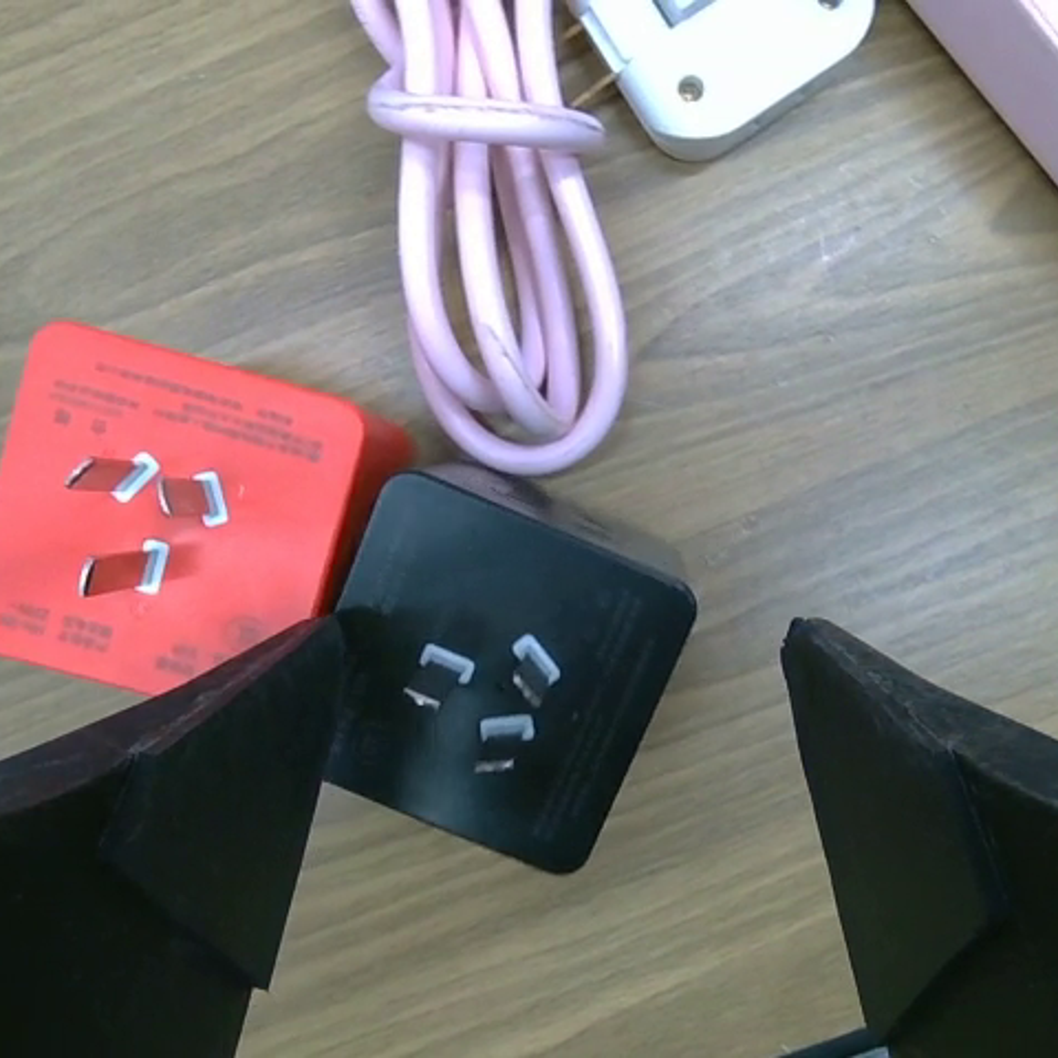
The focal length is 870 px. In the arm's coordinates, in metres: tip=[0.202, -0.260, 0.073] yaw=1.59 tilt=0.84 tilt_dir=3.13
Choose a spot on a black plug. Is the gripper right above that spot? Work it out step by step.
Black plug: at (512, 697)
Spot straight below the gripper: (565, 635)
Offset right in the picture ≈ -0.008 m
Offset up in the picture ≈ -0.010 m
Picture right, in the arm's axes = (cos(yaw), sin(yaw)) = (cos(1.59), sin(1.59)) = (-0.019, 1.000)
Picture up, in the arm's axes = (-sin(yaw), cos(yaw)) = (-1.000, -0.019)
Move = offset right × picture right + offset up × picture up = -0.008 × (-0.019, 1.000) + (-0.010) × (-1.000, -0.019) = (0.010, -0.008) m
Goal = tip + move = (0.202, -0.260) + (0.010, -0.008) = (0.212, -0.268) m
Distance to move = √(0.010² + (-0.008)²) = 0.013 m
Lined up (within 0.02 m)? 0.013 < 0.02, so yes
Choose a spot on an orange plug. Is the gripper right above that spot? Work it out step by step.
Orange plug: at (162, 530)
Spot straight below the gripper: (565, 635)
Offset right in the picture ≈ -0.067 m
Offset up in the picture ≈ 0.018 m
Picture right, in the arm's axes = (cos(yaw), sin(yaw)) = (cos(1.59), sin(1.59)) = (-0.019, 1.000)
Picture up, in the arm's axes = (-sin(yaw), cos(yaw)) = (-1.000, -0.019)
Move = offset right × picture right + offset up × picture up = -0.067 × (-0.019, 1.000) + 0.018 × (-1.000, -0.019) = (-0.017, -0.067) m
Goal = tip + move = (0.202, -0.260) + (-0.017, -0.067) = (0.185, -0.327) m
Distance to move = √((-0.017)² + (-0.067)²) = 0.069 m
Lined up (within 0.02 m)? 0.069 ≥ 0.02, so no
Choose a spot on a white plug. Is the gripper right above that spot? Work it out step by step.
White plug: at (737, 69)
Spot straight below the gripper: (565, 635)
Offset right in the picture ≈ 0.038 m
Offset up in the picture ≈ 0.115 m
Picture right, in the arm's axes = (cos(yaw), sin(yaw)) = (cos(1.59), sin(1.59)) = (-0.019, 1.000)
Picture up, in the arm's axes = (-sin(yaw), cos(yaw)) = (-1.000, -0.019)
Move = offset right × picture right + offset up × picture up = 0.038 × (-0.019, 1.000) + 0.115 × (-1.000, -0.019) = (-0.116, 0.036) m
Goal = tip + move = (0.202, -0.260) + (-0.116, 0.036) = (0.086, -0.224) m
Distance to move = √((-0.116)² + 0.036²) = 0.121 m
Lined up (within 0.02 m)? 0.121 ≥ 0.02, so no
